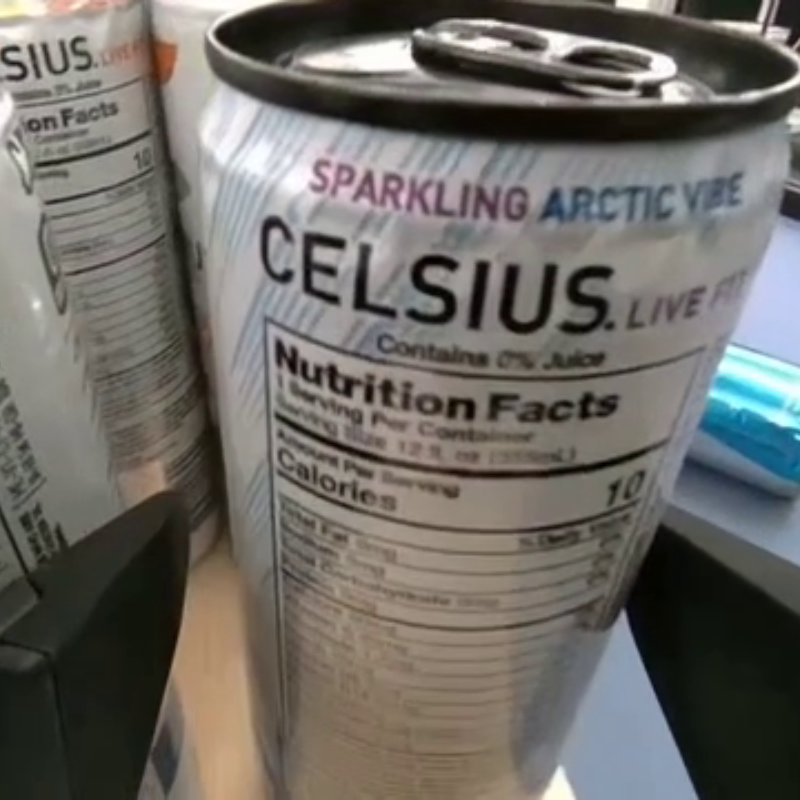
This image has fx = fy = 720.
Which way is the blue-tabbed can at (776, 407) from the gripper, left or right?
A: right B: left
A
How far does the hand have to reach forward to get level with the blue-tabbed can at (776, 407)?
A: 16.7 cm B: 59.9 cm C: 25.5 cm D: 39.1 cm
A
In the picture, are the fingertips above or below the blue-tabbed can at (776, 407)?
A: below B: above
A
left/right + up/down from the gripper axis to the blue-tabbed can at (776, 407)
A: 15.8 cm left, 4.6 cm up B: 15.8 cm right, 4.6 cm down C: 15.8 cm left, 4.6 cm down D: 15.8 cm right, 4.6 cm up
B
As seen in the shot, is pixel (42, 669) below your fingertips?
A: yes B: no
A
